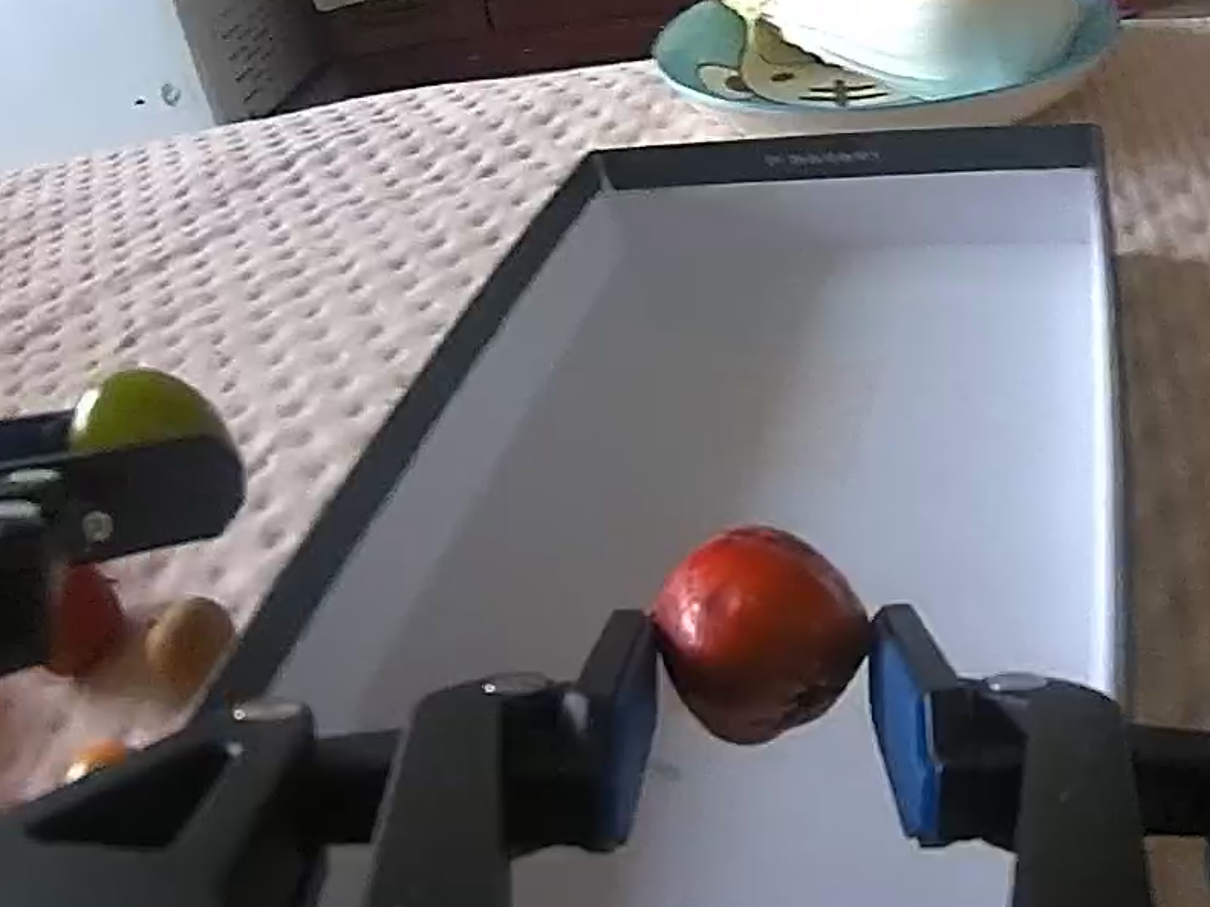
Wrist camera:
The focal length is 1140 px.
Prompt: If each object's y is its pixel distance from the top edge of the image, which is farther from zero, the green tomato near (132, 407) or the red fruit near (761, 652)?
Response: The red fruit

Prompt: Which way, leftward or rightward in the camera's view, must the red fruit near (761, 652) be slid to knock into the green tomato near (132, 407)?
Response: Leftward

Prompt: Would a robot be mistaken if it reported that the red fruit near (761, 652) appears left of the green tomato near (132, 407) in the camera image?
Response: Yes

